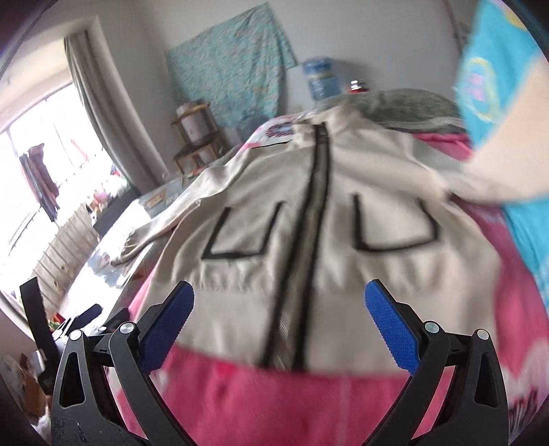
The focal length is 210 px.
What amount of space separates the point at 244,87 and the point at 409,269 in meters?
1.979

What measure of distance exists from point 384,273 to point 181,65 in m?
2.388

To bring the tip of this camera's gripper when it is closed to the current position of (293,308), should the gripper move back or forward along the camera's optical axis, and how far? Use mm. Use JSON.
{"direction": "forward", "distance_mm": 81}

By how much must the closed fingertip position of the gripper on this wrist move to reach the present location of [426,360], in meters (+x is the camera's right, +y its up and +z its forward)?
(0.044, -0.005, -0.088)

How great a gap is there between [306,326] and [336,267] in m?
0.076

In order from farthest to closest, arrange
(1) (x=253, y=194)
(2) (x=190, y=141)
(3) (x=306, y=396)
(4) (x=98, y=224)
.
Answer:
(2) (x=190, y=141), (4) (x=98, y=224), (1) (x=253, y=194), (3) (x=306, y=396)

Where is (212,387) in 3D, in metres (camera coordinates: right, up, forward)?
(-0.074, -0.184, 0.175)

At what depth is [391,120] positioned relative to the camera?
1.349 feet

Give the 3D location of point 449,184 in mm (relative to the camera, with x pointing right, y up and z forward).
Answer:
(257, 61, 234)

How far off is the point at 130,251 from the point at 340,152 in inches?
22.94

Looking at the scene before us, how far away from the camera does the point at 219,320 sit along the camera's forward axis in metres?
0.226

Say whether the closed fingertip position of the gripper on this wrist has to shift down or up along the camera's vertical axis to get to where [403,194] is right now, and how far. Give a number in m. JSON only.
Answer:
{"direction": "up", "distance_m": 0.082}

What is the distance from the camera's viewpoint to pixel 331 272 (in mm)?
229

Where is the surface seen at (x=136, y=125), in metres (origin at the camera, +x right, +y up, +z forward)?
(-1.330, 0.930, 1.466)

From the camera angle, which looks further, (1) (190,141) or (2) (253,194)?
(1) (190,141)

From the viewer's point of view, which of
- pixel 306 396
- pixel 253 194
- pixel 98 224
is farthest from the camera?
pixel 98 224

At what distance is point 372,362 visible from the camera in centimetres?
15.1

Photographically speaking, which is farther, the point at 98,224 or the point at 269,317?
the point at 98,224

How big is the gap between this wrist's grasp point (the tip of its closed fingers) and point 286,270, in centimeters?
12.1

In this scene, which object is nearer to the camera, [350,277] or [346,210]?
[350,277]

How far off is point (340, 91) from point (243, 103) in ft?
2.944

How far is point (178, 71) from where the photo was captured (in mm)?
1547

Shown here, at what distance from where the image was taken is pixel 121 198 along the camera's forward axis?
1.520 metres

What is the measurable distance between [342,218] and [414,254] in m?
0.115

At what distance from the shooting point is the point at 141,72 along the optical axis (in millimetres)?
1309

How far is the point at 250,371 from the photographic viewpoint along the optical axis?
17.7cm

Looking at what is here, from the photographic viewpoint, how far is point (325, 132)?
452 millimetres
